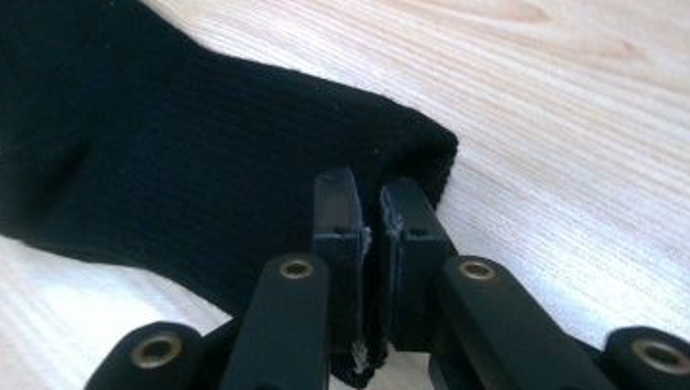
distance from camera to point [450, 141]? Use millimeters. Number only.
119

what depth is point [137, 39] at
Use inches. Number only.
6.8

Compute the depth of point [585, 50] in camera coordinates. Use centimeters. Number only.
16.4

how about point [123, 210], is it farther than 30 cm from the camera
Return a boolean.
false

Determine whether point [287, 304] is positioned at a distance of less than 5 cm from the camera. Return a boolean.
false

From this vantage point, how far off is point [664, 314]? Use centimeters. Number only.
13.0

